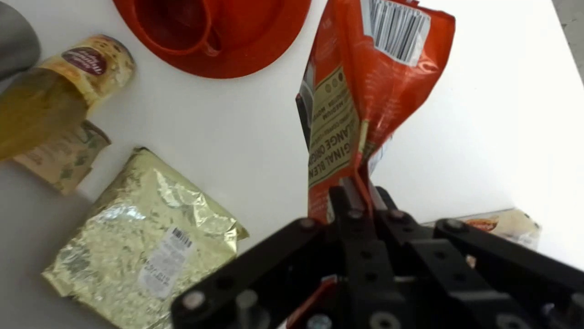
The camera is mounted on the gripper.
Input: Does pixel x=285, y=20 lie farther from the camera than pixel x=183, y=121? Answer in JSON.
Output: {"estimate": false}
Input: Q: distance between pixel x=220, y=307 and pixel x=77, y=289? Answer in mm. Answer in JSON.
Output: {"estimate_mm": 464}
Input: What distance separates pixel x=77, y=289 from the camera? Answer in mm. Answer in JSON.
Output: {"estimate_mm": 442}
Input: Looking at this photo, is pixel x=240, y=96 or pixel x=13, y=309 farther from where the picture was taken? Answer in JSON.
Output: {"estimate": "pixel x=240, y=96"}
Input: Check which of pixel x=220, y=307 and pixel x=18, y=130 is farther from the camera. Answer in JSON.
Output: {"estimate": "pixel x=18, y=130"}
Input: Next, the distance between pixel x=285, y=20 and pixel x=18, y=130. Answer in mm. Answer in JSON.
Output: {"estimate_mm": 331}
